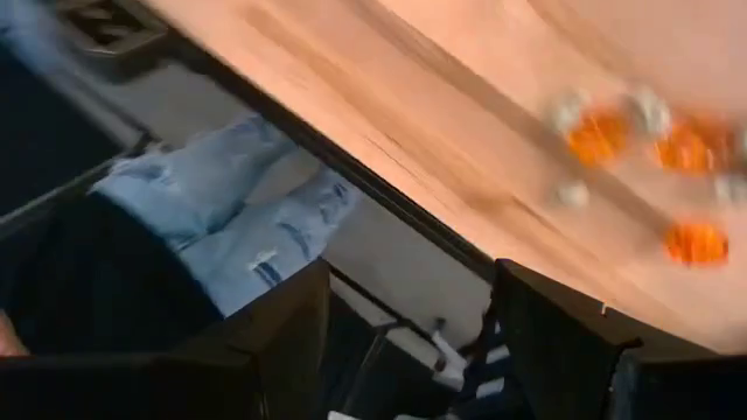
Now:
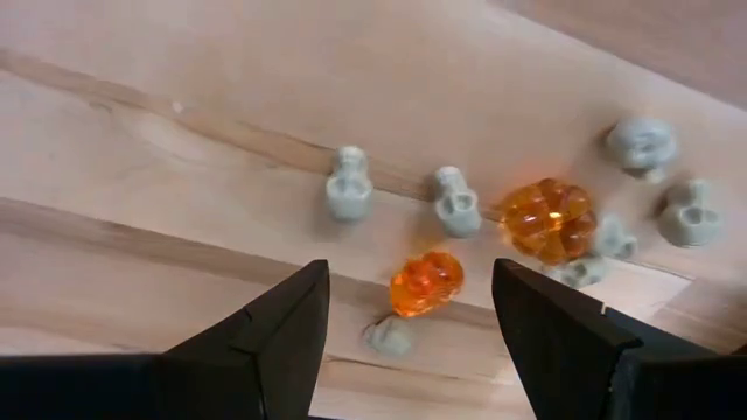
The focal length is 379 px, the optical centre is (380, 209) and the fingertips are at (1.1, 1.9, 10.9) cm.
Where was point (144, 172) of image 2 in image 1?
[486, 22]
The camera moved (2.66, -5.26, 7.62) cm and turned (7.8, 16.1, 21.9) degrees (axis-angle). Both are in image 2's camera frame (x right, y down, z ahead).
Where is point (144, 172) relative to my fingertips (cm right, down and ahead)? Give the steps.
In image 1: (486, 22)
Lens distortion: small
Corrected for the turn = (486, 22) rotated by (-7.8, -16.1, -21.9) degrees = (314, 79)
Shift in x = 314 − 144 = 170 px
Pixels from centre = 314 − 380 = -66 px
Depth = (focal length × move right − pixels from centre × move ahead) / shift = (379 × 2.66 − (-66) × 7.62) / 170 = (1008.14 − (-502.92)) / 170 = 1511.06 / 170 = 8.9 cm
Right of the camera = (x − centre x) × depth / focal length = (144 − 380) × 8.9 / 379 = -5.5 cm
Down from the camera = (y − centre y) × depth / focal length = (172 − 209) × 8.9 / 379 = -0.9 cm
Offset = (right, down, depth) − fingertips = (-5.5, -0.9, 8.9) − (1.1, 1.9, 10.9) = (-6.6, -2.8, -2.0) cm
Would the fingertips close on that exact spot? no
